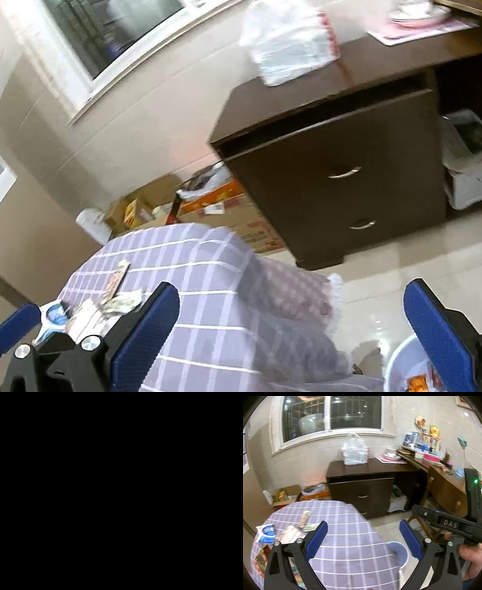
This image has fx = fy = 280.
the cloth at (218, 378) range from camera (centimeters) = 20.5
depth at the pale blue bin at (415, 383) (centimeters) = 53.4
point (97, 16)/point (474, 292) farther from lens = point (97, 16)
point (90, 219) distance from viewpoint (centimeters) = 149.8
point (123, 164) vs point (299, 96) depth delta (centimeters) = 75.0
point (306, 8) depth (centimeters) = 64.2
the cloth at (218, 378) → the pale blue bin at (415, 383) length (centimeters) = 69.0
